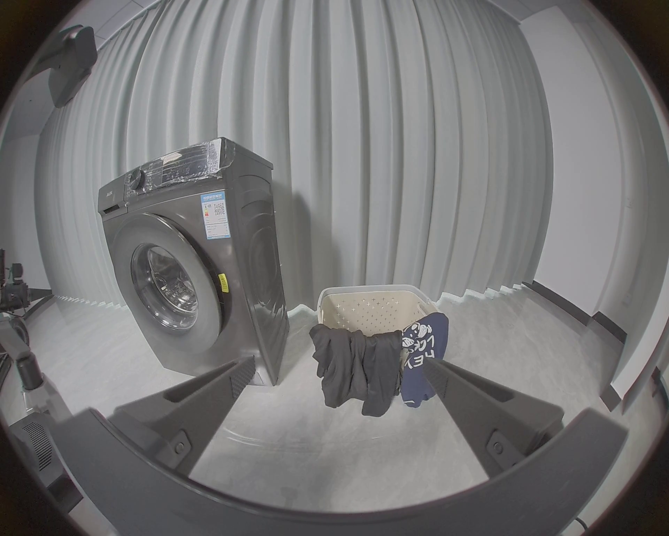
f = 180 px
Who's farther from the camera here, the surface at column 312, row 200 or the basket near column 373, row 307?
the surface at column 312, row 200

